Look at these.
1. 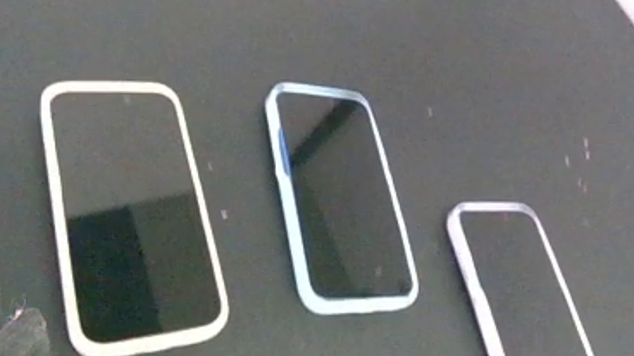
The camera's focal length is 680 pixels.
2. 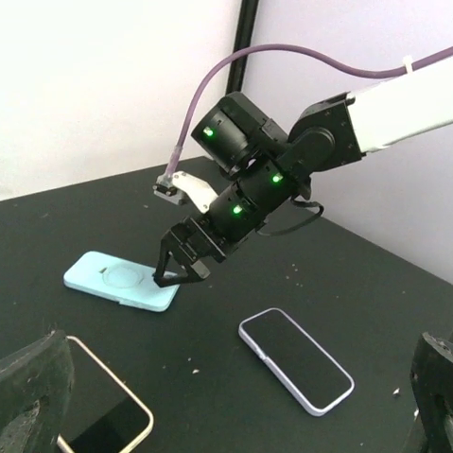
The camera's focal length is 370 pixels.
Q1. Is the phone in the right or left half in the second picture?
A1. right

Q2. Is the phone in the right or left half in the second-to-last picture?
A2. left

